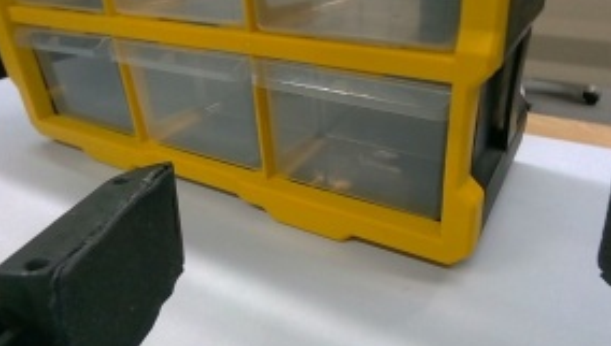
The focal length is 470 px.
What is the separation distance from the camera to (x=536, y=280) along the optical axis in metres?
0.244

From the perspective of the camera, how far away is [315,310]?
24.0 centimetres

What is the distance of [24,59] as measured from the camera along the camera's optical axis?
15.73 inches

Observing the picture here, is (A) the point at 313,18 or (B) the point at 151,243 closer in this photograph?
(B) the point at 151,243

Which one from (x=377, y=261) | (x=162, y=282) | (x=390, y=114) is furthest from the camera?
(x=377, y=261)

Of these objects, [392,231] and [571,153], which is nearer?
[392,231]

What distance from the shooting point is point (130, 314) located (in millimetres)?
79

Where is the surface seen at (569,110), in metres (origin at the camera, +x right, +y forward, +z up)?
(1.068, 1.791, 0.252)

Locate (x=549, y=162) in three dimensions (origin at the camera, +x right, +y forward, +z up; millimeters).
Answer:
(189, 346, 8)

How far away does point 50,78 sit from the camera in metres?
0.411

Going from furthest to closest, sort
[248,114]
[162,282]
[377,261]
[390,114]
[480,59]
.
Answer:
1. [248,114]
2. [377,261]
3. [390,114]
4. [480,59]
5. [162,282]

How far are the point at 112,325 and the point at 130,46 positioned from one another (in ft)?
0.916

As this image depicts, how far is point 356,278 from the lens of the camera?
10.11 inches

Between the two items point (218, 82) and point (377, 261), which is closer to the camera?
point (377, 261)

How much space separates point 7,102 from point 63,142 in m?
0.162

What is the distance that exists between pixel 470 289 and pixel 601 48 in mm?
1269

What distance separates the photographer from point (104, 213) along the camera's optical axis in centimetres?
7.7

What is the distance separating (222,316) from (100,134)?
213mm

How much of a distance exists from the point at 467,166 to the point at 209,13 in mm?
172

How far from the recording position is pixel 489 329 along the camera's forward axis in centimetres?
21.9

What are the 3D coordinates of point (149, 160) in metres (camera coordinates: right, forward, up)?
(-0.115, 0.360, 0.010)

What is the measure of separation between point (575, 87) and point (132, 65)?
2104 millimetres

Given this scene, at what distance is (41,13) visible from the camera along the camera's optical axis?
0.352 meters
